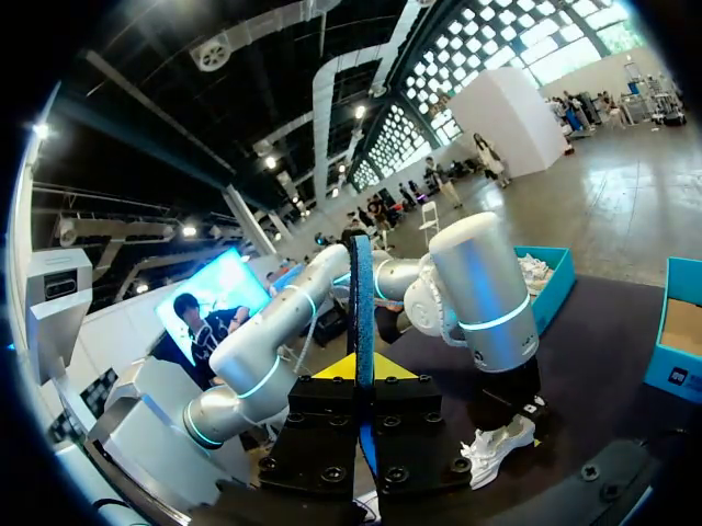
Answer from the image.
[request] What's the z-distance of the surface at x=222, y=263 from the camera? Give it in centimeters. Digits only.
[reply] 185.5
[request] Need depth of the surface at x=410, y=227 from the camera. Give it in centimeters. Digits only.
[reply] 611.5
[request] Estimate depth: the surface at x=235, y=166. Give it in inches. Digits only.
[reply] 211.1
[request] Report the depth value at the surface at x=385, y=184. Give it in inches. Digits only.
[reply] 289.5
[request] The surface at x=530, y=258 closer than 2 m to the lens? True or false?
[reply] true
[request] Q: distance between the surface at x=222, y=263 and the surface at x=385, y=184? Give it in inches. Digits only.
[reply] 254.9
